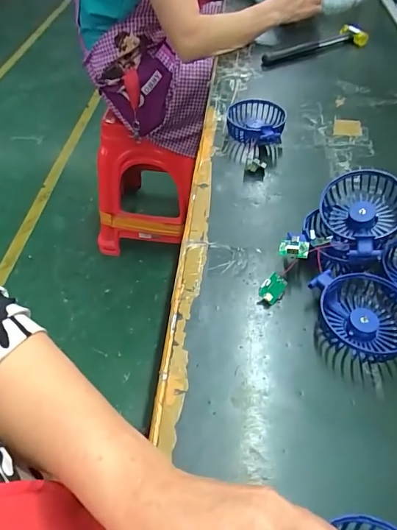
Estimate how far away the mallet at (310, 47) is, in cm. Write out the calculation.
Endpoints: (262, 56), (368, 34)
Actual size ≈ 22.5 cm
Apparent size = √((368 − 262)² + (56 − 34)²) = 108 px
Focal length ≈ 410 px
Distance = focal length × actual size ÷ apparent size = 410 × 22.5 ÷ 108 = 85.4 cm
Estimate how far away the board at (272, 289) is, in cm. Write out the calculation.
Endpoints: (280, 275), (265, 303)
Actual size ≈ 3.3 cm
Apparent size = √((280 − 265)² + (303 − 275)²) = 32 px
Distance = focal length × actual size ÷ apparent size = 410 × 3.3 ÷ 32 = 42.3 cm
